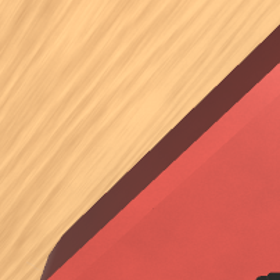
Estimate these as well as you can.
pixel 8,273 camera range (centimetres) = 23.0
measured distance pixel 157,46 to pixel 173,57 (centimetres) = 0.6
direct distance pixel 8,273–pixel 190,85 (centimetres) = 11.0
pixel 81,8 distance from pixel 205,36 (centimetres) = 3.7
measured depth of pixel 81,8 (centimetres) = 16.5
